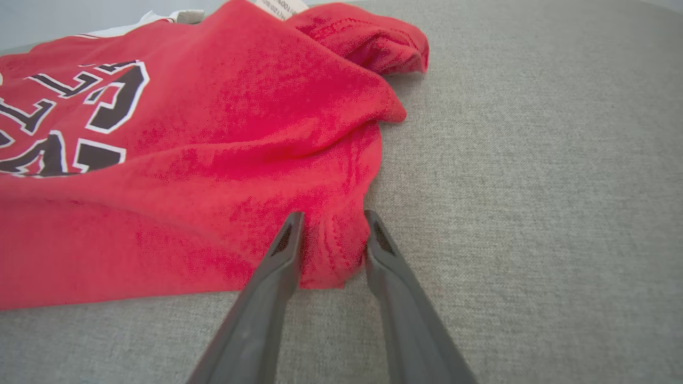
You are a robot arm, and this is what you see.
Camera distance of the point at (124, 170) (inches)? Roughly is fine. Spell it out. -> five inches
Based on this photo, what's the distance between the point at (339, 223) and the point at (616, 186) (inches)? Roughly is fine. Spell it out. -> five inches
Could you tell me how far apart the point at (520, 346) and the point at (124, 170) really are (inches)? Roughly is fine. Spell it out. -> seven inches
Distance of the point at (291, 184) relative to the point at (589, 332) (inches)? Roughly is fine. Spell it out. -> five inches
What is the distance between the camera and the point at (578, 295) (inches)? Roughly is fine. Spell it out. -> four inches
